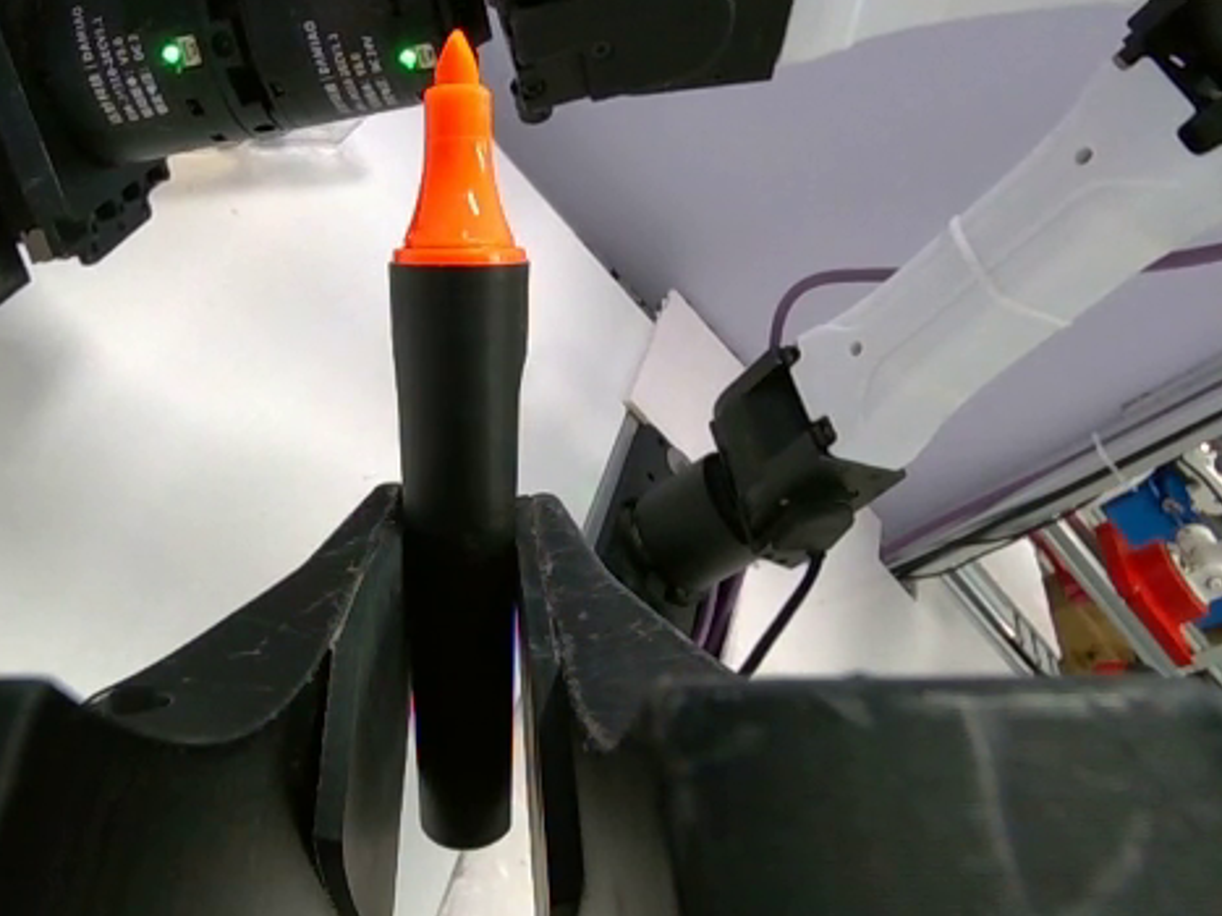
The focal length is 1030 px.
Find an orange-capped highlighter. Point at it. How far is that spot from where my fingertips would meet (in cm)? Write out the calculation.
Where the fingertips would meet: at (467, 508), depth ≈ 14.9 cm
Orange-capped highlighter: at (461, 265), depth ≈ 11.5 cm
Ahead = object depth − fingertip depth = 11.5 − 14.9 = -3.4 cm
Right of the fingertips ≈ 0.1 cm
Down from the fingertips ≈ -3.1 cm
Total distance = √(ahead² + right² + down²) = √((-3.4)² + 0.1² + (-3.1)²) = 4.6 cm
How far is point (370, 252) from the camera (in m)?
0.546
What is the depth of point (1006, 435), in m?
0.793
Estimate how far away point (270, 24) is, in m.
0.247
